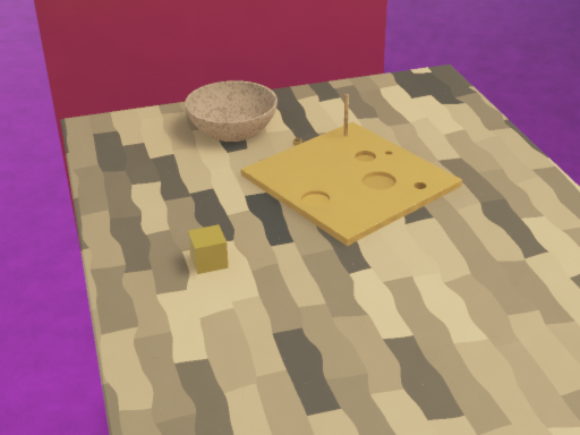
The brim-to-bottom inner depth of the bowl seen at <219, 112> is 0.034 metres.
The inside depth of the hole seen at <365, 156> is 0.006 metres.
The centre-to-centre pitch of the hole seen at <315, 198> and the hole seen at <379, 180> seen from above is 0.077 metres.
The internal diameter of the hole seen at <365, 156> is 0.025 metres.
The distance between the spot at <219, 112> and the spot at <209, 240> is 0.306 metres.
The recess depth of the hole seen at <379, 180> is 0.006 metres.
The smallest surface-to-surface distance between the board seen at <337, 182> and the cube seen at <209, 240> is 0.099 metres.
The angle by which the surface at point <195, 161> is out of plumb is 90 degrees.
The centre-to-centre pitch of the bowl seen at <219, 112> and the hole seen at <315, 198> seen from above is 0.196 metres.
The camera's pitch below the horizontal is 35 degrees.
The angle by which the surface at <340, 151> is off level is 0 degrees.
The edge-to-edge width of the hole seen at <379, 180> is 0.037 metres.
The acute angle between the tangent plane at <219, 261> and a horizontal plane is 90 degrees.
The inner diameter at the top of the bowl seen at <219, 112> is 0.105 metres.
